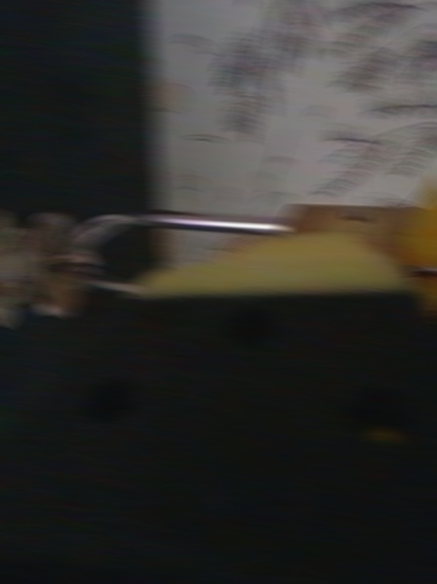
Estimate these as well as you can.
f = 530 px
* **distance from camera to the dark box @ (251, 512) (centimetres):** 4.0
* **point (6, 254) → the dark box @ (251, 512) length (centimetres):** 8.3
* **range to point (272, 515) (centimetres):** 4.0
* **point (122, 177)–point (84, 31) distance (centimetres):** 3.8
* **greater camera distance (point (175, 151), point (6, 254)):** point (175, 151)
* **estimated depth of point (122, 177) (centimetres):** 14.8
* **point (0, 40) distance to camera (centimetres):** 10.6
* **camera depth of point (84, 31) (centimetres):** 13.4
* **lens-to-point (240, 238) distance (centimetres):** 16.4
